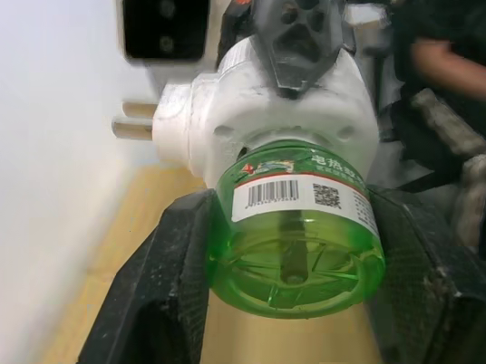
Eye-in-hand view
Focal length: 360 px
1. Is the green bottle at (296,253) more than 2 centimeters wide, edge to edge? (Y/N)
Y
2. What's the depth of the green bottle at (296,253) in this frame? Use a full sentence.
The green bottle at (296,253) is at a depth of 78 millimeters.
